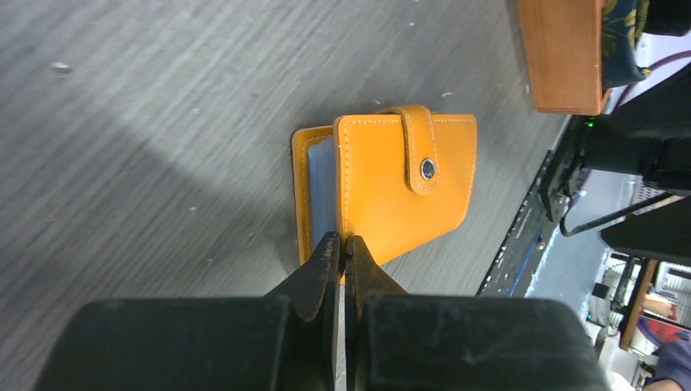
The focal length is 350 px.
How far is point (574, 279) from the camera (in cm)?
58.3
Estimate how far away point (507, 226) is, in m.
0.33
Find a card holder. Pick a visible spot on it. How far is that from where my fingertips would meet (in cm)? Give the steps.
Where the fingertips would meet: pixel (339, 240), depth ≈ 14.9 cm
Card holder: pixel (407, 147), depth ≈ 15.3 cm
Ahead = object depth − fingertip depth = 15.3 − 14.9 = 0.4 cm
Right of the fingertips ≈ 2.9 cm
Down from the fingertips ≈ -4.0 cm
Straight-line distance = √(ahead² + right² + down²) = √(0.4² + 2.9² + (-4.0)²) = 5.0 cm
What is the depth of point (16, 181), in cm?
8.8
